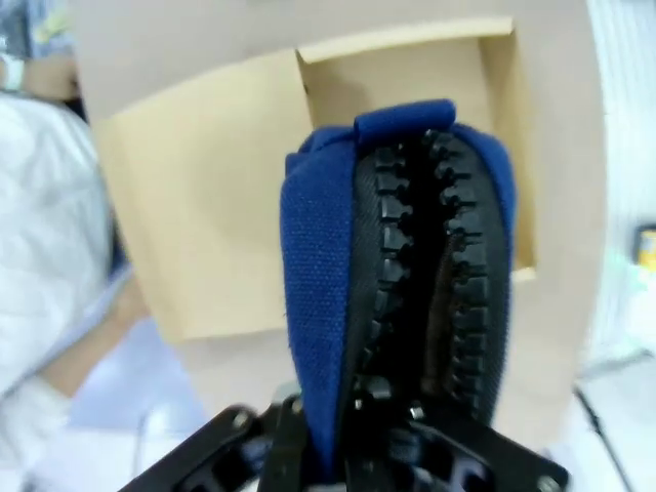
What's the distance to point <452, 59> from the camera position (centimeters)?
It's about 32.6 centimeters away.
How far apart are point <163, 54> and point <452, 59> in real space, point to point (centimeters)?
Looks like 30.0 centimeters.
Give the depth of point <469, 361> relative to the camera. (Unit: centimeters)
9.7 centimeters or so.
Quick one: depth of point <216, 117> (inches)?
11.0 inches.
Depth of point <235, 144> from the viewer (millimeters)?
The camera is 286 millimeters from point <235, 144>.
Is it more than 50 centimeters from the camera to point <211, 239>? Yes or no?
no
